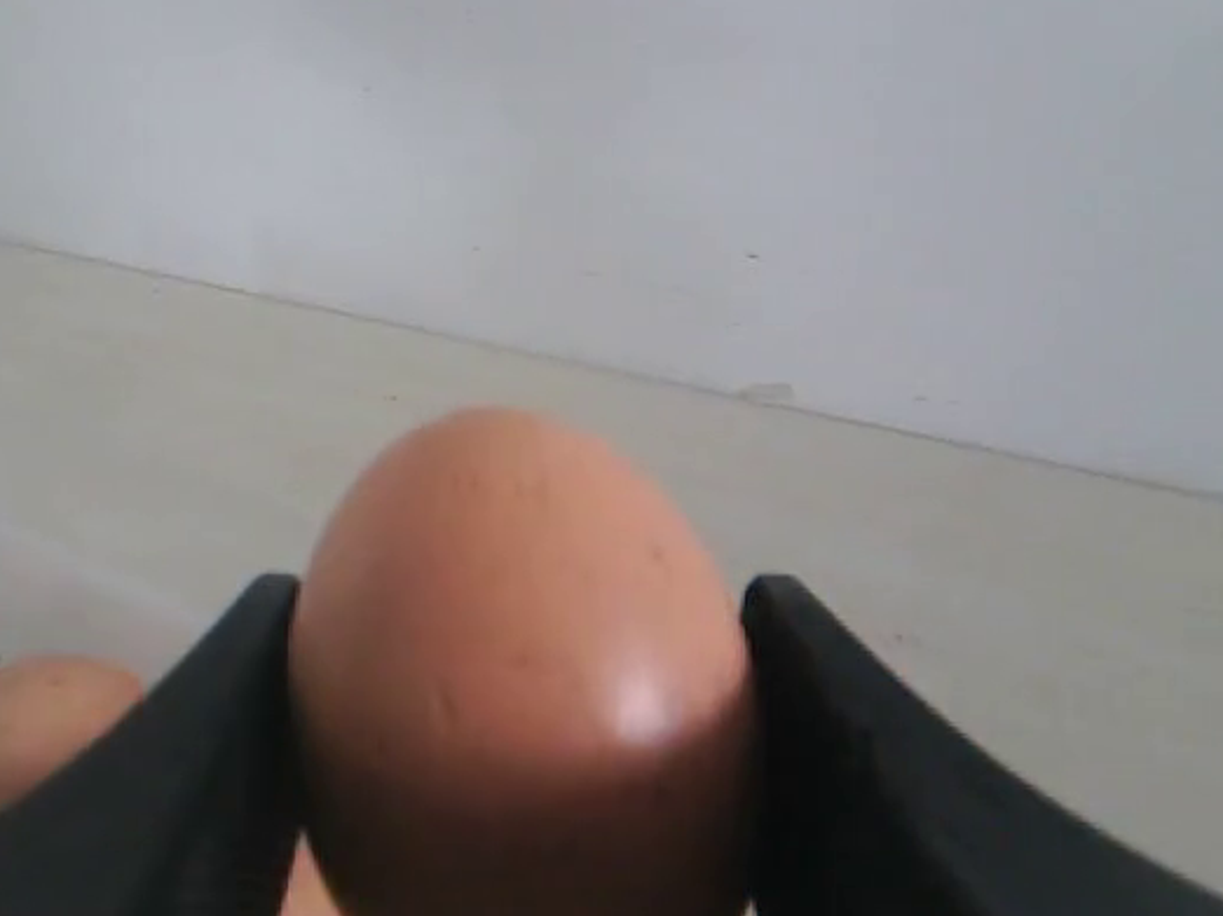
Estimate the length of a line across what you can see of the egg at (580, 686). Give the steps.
Actual size ≈ 3.8 cm
Opposite edges: (289, 686), (748, 686)
Size in pixels = 748 − 289 = 459 px
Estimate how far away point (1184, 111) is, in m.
0.366
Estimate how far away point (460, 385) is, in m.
0.489
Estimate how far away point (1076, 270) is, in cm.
40.4
